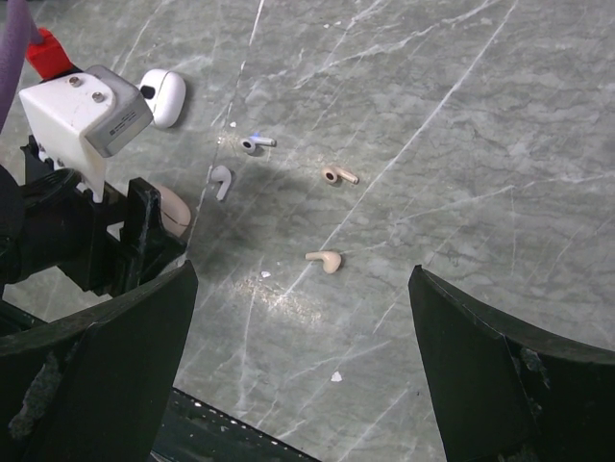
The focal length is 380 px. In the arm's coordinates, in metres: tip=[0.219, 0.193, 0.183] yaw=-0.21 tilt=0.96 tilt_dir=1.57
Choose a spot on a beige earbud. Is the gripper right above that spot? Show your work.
Beige earbud: pixel (332, 259)
Where the gripper would land: (369, 263)
Gap right in the picture ≈ -0.029 m
Gap up in the picture ≈ 0.003 m
Picture right, in the arm's axes = (cos(yaw), sin(yaw)) = (cos(-0.21), sin(-0.21)) = (0.978, -0.208)
Picture up, in the arm's axes = (-sin(yaw), cos(yaw)) = (0.208, 0.978)
Move = gap right * picture right + gap up * picture up = -0.029 * (0.978, -0.208) + 0.003 * (0.208, 0.978) = (-0.028, 0.009) m
New position = tip + move = (0.219, 0.193) + (-0.028, 0.009) = (0.191, 0.202) m
Length of the move = sqrt((-0.028)^2 + 0.009^2) = 0.029 m
Lined up (within 0.02 m)? 0.029 >= 0.02, so no
